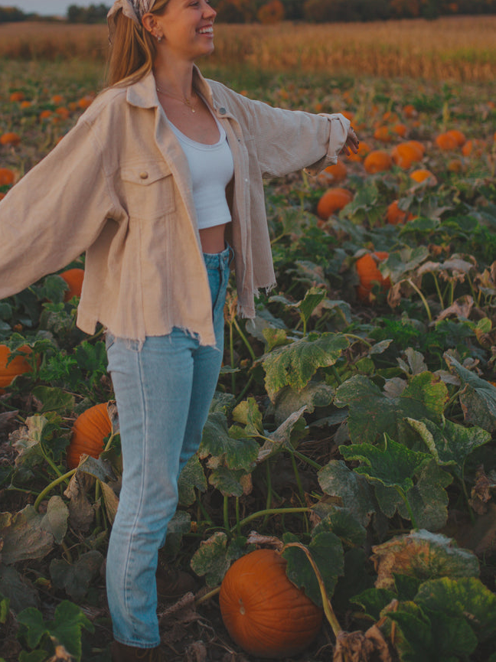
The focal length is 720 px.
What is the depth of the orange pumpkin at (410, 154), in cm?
670.3
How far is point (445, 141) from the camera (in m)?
7.520
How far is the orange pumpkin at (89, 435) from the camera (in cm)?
270.9
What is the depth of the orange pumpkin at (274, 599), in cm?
202.5
